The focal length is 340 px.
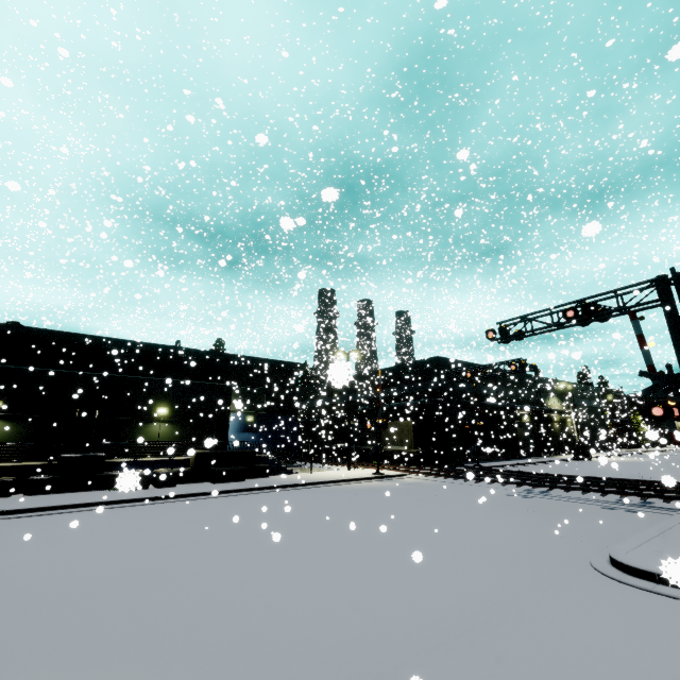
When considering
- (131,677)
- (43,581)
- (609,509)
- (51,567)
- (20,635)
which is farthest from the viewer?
(609,509)

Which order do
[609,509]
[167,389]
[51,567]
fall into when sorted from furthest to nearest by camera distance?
[167,389]
[609,509]
[51,567]

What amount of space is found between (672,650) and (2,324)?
116 ft

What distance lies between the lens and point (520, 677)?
4195 mm

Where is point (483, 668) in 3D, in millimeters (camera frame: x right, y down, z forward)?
(1843, 4209, 4352)

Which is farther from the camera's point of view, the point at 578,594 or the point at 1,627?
the point at 578,594

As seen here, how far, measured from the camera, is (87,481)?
1752cm

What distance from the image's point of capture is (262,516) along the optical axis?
42.2 feet

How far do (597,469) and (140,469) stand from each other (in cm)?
3673

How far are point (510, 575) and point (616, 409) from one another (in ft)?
274

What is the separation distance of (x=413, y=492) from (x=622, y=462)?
111 feet

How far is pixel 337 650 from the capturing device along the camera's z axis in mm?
4742

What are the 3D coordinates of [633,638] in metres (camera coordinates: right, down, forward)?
(4.34, 4.40, 5.02)

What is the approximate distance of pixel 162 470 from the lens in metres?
19.8

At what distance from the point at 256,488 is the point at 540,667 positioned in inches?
646

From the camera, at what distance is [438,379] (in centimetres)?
3572

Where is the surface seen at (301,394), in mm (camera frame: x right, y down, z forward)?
(-6730, 9495, 59000)

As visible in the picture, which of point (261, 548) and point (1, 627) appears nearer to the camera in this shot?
point (1, 627)

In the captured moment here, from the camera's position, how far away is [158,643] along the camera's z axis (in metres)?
4.96

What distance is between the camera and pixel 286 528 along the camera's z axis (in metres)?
11.2

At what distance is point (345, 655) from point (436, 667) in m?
1.19

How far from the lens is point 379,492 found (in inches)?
723

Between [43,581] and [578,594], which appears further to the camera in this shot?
[43,581]
